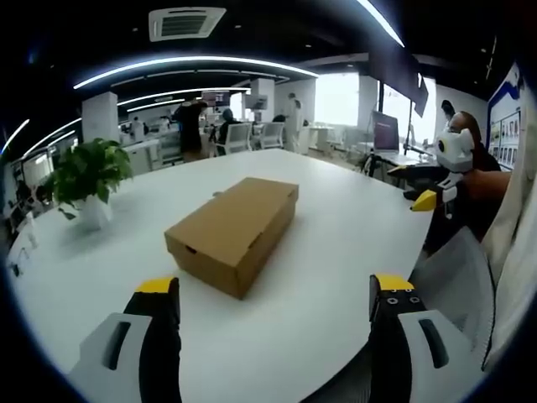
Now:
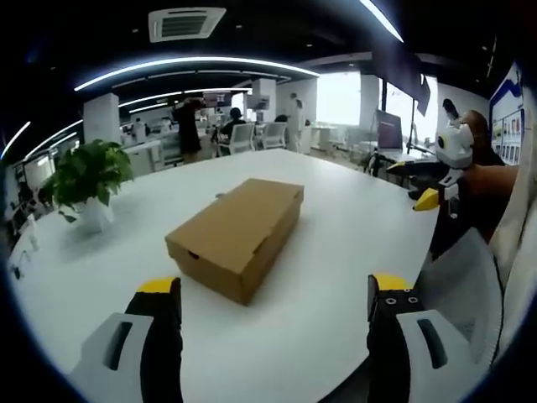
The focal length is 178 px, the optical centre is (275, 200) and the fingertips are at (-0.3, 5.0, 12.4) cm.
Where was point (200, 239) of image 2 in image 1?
[198, 235]
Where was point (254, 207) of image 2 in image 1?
[250, 205]
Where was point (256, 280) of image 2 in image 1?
[250, 276]
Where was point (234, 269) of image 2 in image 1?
[230, 262]
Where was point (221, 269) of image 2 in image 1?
[218, 262]
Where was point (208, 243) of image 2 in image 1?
[205, 239]
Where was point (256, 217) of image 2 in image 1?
[251, 215]
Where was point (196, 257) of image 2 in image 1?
[194, 251]
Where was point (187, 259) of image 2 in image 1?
[185, 254]
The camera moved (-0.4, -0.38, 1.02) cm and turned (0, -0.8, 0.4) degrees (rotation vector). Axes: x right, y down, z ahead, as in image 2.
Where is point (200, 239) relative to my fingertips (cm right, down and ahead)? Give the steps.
Same point in image 1: (198, 235)
Lens distortion: small
Corrected for the turn = (198, 235) rotated by (0, 0.8, -0.4) degrees = (201, 235)
Disparity in y = 235 − 239 = -4 px, too small to triangulate
Depth ≈ 25.5 cm
Right of the camera ≈ -11.5 cm
Down from the camera ≈ 6.2 cm
From the fingertips = (right, down, depth) − fingertips = (-11.5, 6.2, 25.5) − (-0.3, 5.0, 12.4) = (-11.2, 1.2, 13.1) cm
Between the fingers? no
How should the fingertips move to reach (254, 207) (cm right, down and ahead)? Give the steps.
Same point in image 1: (250, 205)
Lens distortion: small
Corrected for the turn = (250, 205) rotated by (0, 0.8, -0.4) degrees = (253, 205)
Disparity in y = 205 − 207 = -2 px, too small to triangulate
Depth ≈ 34.5 cm
Right of the camera ≈ -4.0 cm
Down from the camera ≈ 1.5 cm
From the fingertips = (right, down, depth) − fingertips = (-4.0, 1.5, 34.5) − (-0.3, 5.0, 12.4) = (-3.7, -3.5, 22.1) cm
Between the fingers? no
